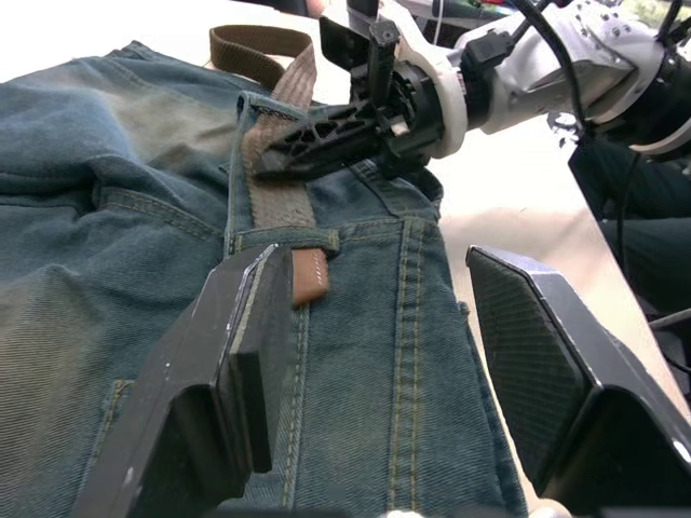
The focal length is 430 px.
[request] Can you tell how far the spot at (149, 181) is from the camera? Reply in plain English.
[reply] From the viewpoint of this photo, the spot at (149, 181) is 24 centimeters away.
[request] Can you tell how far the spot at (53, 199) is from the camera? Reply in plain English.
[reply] From the viewpoint of this photo, the spot at (53, 199) is 23 centimeters away.
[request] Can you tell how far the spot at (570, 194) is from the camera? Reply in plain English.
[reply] From the viewpoint of this photo, the spot at (570, 194) is 38 centimeters away.
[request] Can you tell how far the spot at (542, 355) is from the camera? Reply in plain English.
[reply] From the viewpoint of this photo, the spot at (542, 355) is 7 centimeters away.
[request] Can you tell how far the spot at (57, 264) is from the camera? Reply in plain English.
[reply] From the viewpoint of this photo, the spot at (57, 264) is 20 centimeters away.
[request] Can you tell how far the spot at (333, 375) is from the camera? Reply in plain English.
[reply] From the viewpoint of this photo, the spot at (333, 375) is 18 centimeters away.
